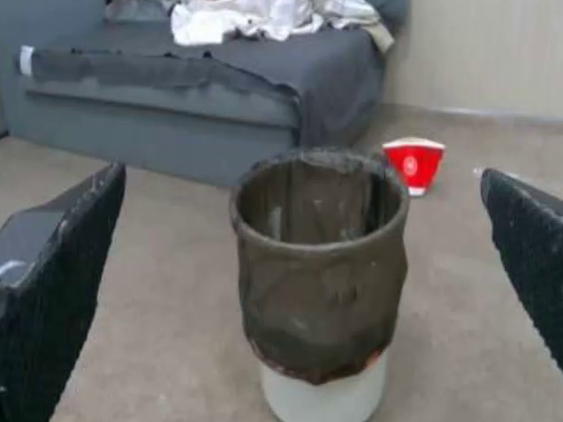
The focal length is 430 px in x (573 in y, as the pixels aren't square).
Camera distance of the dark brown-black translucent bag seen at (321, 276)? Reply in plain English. From where the picture was taken, the dark brown-black translucent bag seen at (321, 276) is about 51.3 cm away.
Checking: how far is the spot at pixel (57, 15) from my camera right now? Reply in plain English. The distance from the camera to the spot at pixel (57, 15) comes out to 171.9 cm.
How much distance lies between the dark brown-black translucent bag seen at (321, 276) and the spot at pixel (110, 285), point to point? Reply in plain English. The real-world distance between the dark brown-black translucent bag seen at (321, 276) and the spot at pixel (110, 285) is approximately 59.2 cm.
